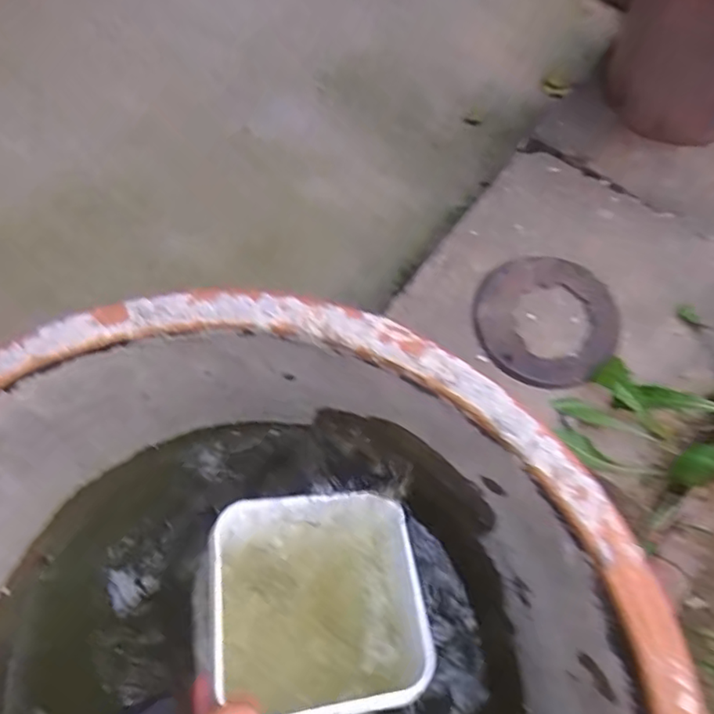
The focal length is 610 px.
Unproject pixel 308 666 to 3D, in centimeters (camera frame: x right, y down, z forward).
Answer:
(-4.9, 30.8, 60.6)

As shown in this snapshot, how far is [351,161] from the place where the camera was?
1.43 m

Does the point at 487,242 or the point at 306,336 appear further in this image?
the point at 487,242

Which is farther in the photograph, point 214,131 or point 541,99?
point 214,131

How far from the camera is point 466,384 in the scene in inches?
18.60

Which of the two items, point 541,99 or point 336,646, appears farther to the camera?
point 541,99

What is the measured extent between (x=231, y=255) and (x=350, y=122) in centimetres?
42.3

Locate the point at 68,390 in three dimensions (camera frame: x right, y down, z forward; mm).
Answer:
(-239, 28, 505)

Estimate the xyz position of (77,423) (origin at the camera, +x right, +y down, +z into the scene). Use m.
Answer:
(-0.259, 0.062, 0.565)

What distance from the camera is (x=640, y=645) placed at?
0.43 metres

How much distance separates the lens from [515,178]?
3.433 feet

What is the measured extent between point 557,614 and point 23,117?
1.52 meters

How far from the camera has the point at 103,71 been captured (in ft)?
5.03

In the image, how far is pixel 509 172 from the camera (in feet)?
3.44

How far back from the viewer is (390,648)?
61.0 cm

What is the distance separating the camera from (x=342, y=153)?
4.741ft

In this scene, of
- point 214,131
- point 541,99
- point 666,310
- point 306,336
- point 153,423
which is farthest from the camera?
point 214,131

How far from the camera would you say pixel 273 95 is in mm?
1549

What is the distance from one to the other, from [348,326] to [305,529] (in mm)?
274

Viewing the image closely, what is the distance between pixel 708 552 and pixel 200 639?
0.67m

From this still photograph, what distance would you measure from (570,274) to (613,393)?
211 mm

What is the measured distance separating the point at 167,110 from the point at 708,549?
58.28 inches

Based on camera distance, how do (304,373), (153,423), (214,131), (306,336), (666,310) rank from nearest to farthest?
(306,336) → (304,373) → (153,423) → (666,310) → (214,131)
